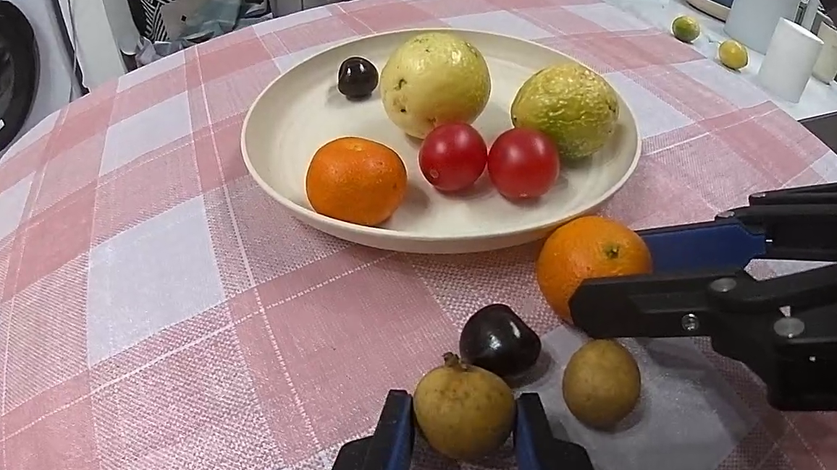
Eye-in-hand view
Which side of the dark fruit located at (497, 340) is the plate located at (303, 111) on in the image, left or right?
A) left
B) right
A) left
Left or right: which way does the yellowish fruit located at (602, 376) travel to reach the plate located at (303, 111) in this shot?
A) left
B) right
A) left
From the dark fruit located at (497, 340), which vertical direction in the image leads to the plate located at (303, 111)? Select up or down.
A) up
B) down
A) up
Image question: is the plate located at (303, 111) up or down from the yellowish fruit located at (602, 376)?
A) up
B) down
A) up
